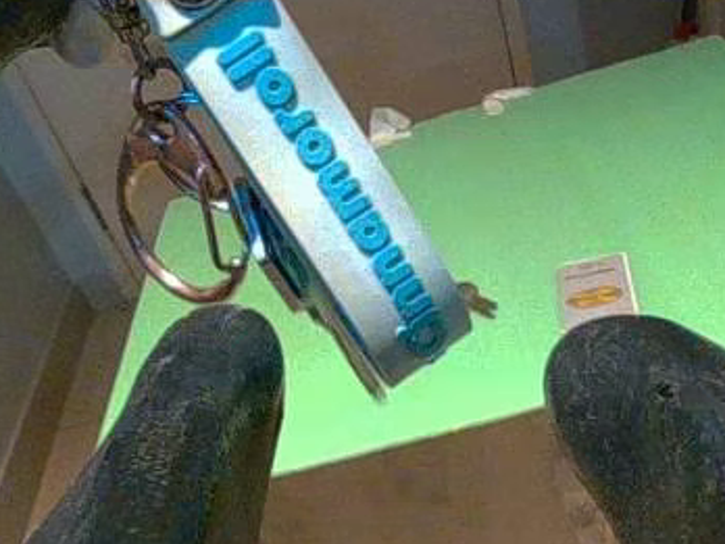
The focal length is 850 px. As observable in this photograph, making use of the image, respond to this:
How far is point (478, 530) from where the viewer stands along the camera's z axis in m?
0.606

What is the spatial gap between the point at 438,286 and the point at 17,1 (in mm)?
97

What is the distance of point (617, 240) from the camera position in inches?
24.33

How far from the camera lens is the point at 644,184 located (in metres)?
0.664

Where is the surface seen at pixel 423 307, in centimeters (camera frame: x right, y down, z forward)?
(0.9, 0.5, 11.7)

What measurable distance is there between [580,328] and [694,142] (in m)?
0.648

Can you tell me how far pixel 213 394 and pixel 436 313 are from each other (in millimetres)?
46

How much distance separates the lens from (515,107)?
85.1 centimetres

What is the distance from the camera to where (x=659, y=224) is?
2.029ft

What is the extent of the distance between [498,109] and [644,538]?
807mm

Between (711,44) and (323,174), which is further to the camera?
(711,44)

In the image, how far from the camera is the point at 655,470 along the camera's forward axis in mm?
78

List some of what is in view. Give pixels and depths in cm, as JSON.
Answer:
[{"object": "blue lettered strap", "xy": [313, 188], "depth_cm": 11.6}]

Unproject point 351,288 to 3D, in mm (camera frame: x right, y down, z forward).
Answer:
(-2, 2, 115)

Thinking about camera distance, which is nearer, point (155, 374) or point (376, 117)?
point (155, 374)

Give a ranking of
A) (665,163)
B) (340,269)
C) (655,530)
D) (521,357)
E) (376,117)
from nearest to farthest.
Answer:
(655,530) → (340,269) → (521,357) → (665,163) → (376,117)

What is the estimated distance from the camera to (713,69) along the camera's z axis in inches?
30.87

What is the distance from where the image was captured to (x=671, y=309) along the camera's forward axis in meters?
0.546
